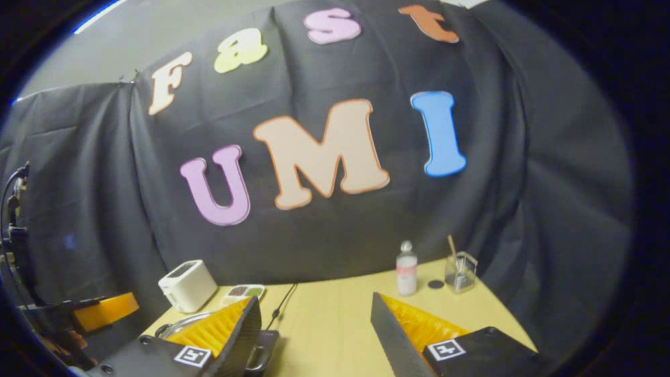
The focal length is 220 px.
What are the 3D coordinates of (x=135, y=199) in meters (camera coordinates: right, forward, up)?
(-0.968, 0.720, -0.029)

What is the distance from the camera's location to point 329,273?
0.74 metres

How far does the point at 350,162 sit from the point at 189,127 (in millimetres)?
669

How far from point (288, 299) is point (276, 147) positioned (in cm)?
59.1

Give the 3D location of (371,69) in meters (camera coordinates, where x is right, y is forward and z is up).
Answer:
(0.141, 0.656, 0.479)

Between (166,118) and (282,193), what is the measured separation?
699 millimetres

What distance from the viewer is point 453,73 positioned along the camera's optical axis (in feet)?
2.03

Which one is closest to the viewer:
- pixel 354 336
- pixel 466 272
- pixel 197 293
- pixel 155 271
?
pixel 354 336

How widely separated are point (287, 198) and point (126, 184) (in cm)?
85.4

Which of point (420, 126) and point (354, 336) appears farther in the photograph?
point (420, 126)

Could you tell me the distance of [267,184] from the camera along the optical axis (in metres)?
0.71

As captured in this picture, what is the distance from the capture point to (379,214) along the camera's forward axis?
0.72 meters

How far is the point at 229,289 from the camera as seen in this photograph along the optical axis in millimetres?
723

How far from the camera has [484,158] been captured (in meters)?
0.67

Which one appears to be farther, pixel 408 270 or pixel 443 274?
pixel 443 274

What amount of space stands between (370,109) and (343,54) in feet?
0.88

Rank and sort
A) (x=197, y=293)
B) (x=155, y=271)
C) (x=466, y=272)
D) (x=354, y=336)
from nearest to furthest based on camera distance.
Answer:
(x=354, y=336)
(x=466, y=272)
(x=197, y=293)
(x=155, y=271)

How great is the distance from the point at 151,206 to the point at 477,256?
150.9 cm

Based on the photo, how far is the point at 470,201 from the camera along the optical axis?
0.71 metres

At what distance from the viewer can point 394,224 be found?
0.72 metres

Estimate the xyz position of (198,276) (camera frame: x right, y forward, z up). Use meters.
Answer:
(-0.537, 0.665, -0.388)

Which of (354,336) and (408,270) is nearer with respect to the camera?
(354,336)

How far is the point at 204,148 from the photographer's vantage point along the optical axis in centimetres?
71.6
